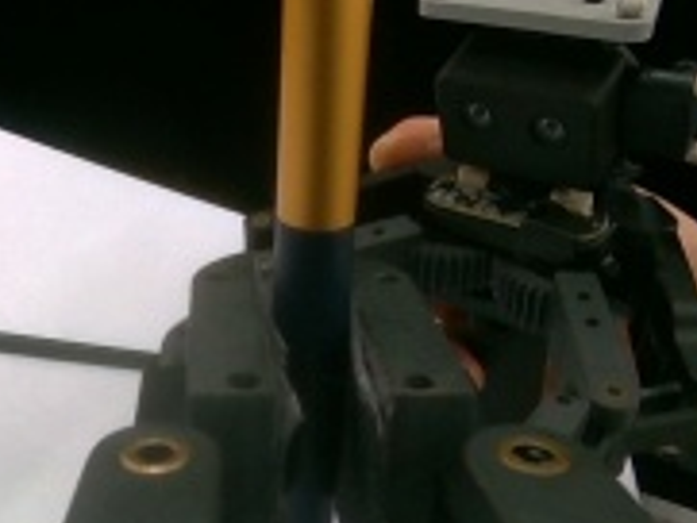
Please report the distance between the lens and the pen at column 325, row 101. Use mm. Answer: 77
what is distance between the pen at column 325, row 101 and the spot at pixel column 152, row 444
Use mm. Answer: 34
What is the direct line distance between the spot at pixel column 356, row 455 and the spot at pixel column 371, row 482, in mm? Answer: 7
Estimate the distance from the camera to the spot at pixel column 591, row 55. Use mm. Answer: 224
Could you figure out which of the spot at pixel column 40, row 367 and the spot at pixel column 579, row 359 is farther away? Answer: spot at pixel column 40, row 367
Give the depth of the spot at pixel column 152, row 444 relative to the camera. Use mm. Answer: 67
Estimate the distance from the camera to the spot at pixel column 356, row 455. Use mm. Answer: 83
